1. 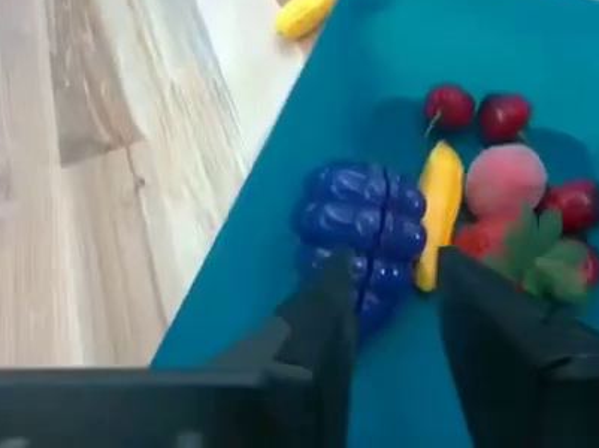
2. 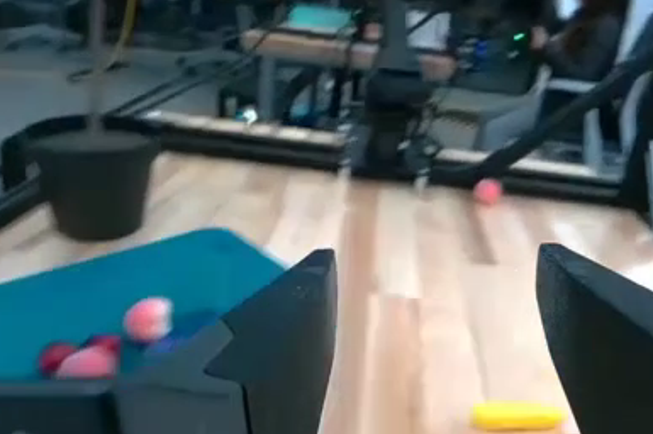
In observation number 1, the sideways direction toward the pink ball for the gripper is right.
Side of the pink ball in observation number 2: left.
